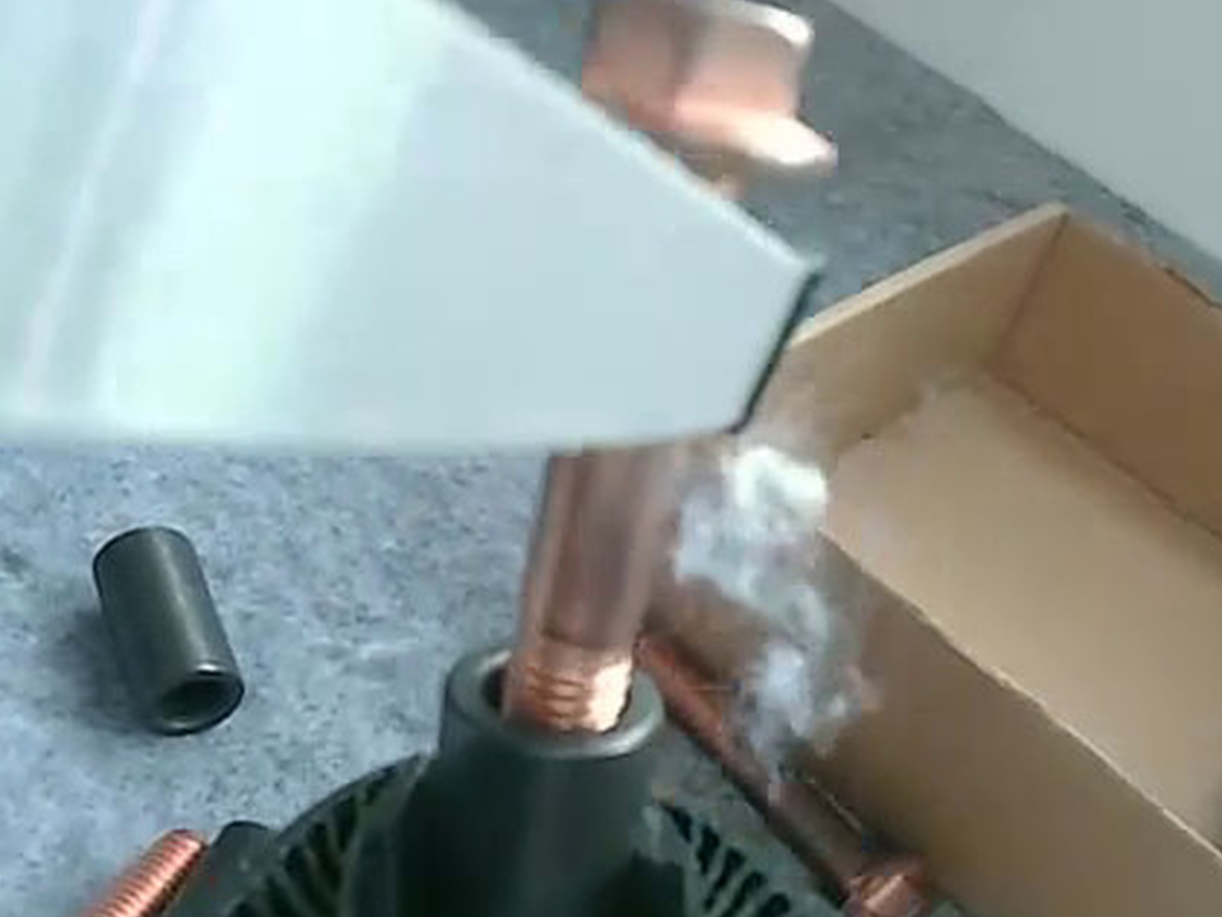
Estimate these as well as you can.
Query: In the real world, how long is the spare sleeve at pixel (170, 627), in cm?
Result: 3.8 cm
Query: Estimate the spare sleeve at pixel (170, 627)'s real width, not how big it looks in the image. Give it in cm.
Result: 1.8 cm
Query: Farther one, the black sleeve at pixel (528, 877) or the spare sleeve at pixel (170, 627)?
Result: The spare sleeve
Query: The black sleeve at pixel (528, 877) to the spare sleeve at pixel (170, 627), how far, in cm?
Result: 13.5 cm
